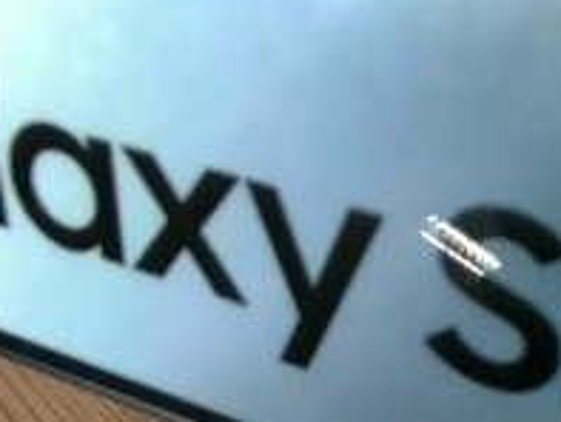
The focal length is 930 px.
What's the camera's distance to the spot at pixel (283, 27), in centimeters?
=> 4.0
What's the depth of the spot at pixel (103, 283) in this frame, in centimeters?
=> 5.2
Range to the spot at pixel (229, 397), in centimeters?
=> 5.0
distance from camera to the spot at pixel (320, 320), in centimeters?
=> 4.4
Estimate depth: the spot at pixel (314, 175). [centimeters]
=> 4.2
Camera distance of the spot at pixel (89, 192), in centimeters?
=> 5.0
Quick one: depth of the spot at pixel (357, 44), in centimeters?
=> 3.8
